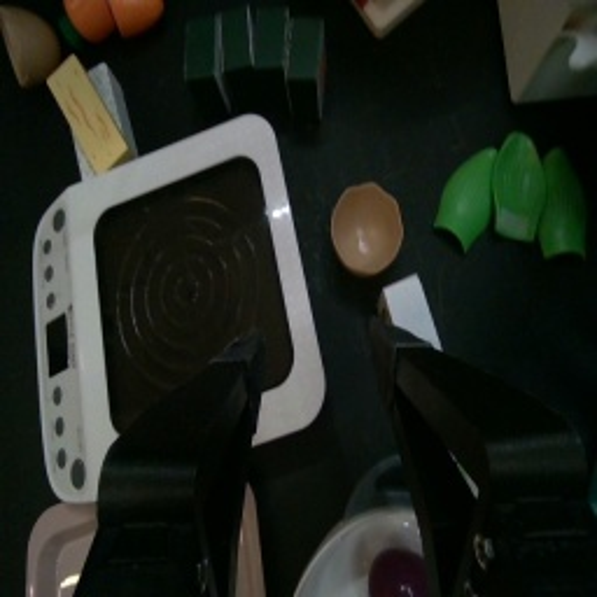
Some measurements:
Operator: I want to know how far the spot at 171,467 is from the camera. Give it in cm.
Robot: 7.1 cm.
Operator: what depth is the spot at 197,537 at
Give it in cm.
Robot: 7.1 cm.
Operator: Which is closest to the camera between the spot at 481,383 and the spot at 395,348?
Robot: The spot at 481,383.
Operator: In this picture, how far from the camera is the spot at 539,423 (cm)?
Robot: 7.5 cm.
